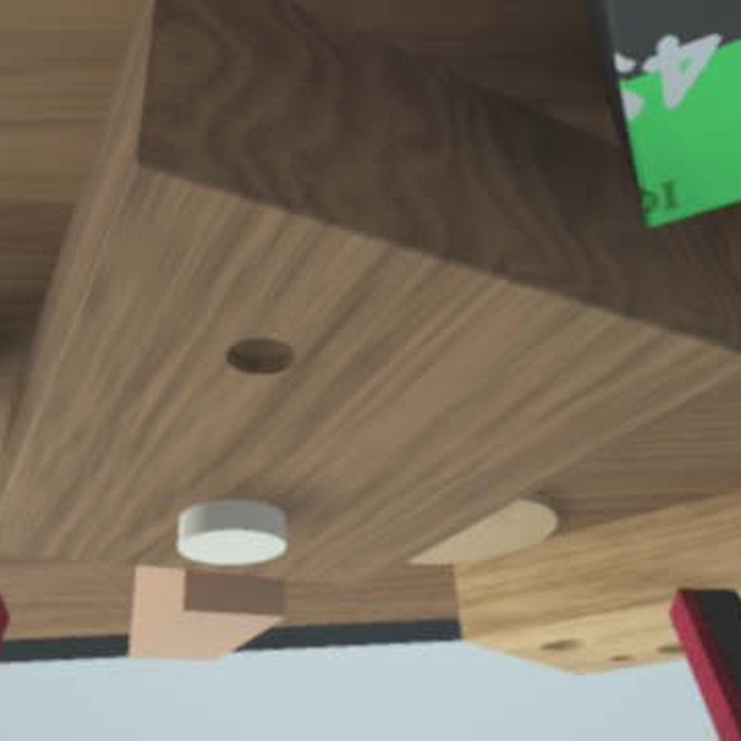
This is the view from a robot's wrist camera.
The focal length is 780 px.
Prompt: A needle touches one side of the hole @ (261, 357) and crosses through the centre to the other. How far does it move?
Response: approx. 1.2 cm

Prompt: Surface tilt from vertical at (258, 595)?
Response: approx. 0°

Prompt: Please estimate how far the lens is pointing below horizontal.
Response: approx. 31°

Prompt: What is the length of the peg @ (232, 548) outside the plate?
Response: approx. 0.8 cm

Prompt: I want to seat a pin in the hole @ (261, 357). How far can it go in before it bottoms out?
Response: approx. 0.4 cm

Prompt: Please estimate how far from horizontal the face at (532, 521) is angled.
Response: approx. 0°

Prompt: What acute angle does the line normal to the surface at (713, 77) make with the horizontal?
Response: approx. 90°

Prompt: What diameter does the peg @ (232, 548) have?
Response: approx. 2.7 cm

